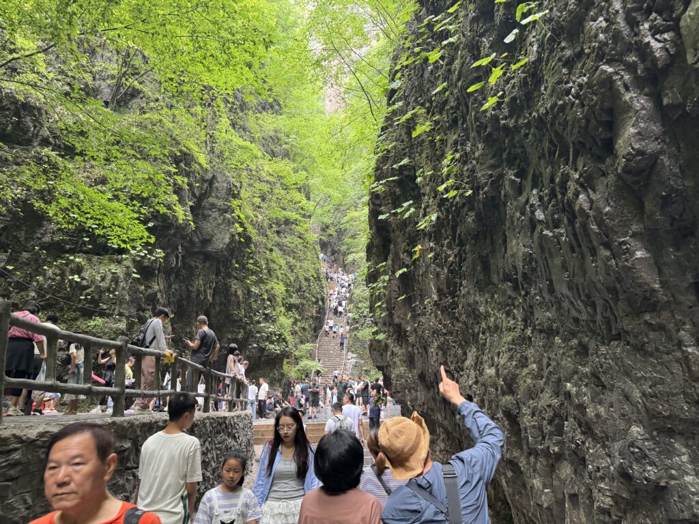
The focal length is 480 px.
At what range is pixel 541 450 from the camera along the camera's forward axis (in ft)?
15.3

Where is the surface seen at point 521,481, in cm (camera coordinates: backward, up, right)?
(-543, -251, 196)

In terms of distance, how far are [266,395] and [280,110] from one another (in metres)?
21.8

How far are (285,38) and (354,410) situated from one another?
10.7 m

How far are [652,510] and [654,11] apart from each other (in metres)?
3.42

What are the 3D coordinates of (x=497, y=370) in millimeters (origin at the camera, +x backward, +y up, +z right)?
(-5797, -1328, 1802)

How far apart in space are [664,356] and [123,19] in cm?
947

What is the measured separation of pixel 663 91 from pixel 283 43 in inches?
630

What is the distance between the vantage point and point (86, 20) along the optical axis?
7.80m

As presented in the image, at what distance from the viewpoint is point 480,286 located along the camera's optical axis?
662 centimetres

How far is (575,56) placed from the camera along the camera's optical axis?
3.81 m

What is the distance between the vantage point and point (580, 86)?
12.1ft

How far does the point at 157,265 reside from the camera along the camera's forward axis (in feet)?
50.3

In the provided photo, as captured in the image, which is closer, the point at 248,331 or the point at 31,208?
the point at 31,208

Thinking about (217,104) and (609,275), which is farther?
(217,104)

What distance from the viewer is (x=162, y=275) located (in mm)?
16422

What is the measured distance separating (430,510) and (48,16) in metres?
8.46

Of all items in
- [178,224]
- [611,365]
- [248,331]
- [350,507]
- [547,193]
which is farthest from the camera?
[248,331]

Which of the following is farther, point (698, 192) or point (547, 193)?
point (547, 193)

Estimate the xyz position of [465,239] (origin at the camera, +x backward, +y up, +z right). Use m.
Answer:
(-7.00, 0.33, 1.71)

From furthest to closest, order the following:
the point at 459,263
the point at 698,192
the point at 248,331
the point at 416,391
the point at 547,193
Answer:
the point at 248,331 > the point at 416,391 > the point at 459,263 > the point at 547,193 > the point at 698,192

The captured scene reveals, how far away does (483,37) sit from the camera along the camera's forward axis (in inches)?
225

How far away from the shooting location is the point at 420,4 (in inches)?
363
